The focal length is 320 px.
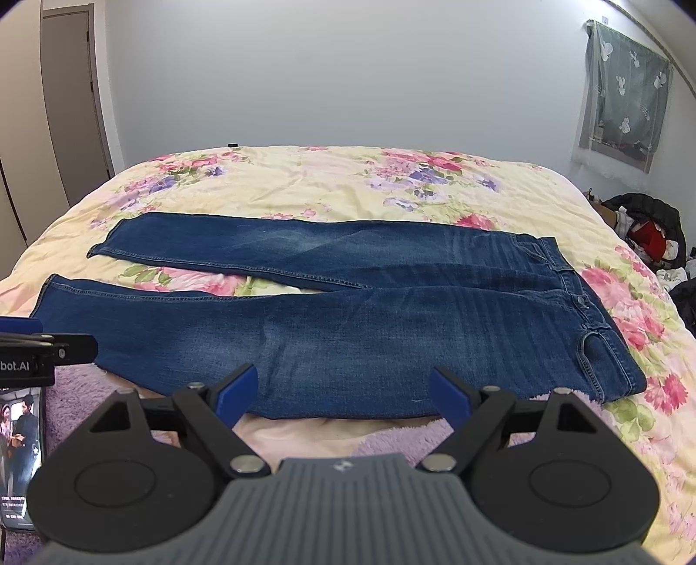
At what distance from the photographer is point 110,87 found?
198.4cm

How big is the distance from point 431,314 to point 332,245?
24.6cm

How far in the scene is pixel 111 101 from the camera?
2065 mm

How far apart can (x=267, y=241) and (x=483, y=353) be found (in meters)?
0.431

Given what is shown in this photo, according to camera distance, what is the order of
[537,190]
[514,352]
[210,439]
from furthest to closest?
[537,190]
[514,352]
[210,439]

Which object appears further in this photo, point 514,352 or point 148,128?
point 148,128

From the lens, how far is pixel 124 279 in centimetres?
51.4

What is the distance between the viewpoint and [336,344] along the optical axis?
41.6 centimetres

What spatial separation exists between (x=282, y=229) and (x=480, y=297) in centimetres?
40.2

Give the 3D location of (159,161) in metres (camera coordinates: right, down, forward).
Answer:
(-0.768, -0.545, 1.120)

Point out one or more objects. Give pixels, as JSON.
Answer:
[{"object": "phone", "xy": [22, 452]}, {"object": "curtained window", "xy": [627, 91]}]

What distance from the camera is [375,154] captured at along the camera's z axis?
3.355 feet

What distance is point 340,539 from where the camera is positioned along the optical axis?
38mm

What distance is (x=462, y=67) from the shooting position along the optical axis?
5.345 feet

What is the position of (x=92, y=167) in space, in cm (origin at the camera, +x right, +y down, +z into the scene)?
(-224.4, -111.1, 210.5)

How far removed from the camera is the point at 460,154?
3.489 feet

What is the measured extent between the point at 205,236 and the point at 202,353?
12.46 inches

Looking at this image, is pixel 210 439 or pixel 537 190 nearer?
pixel 210 439
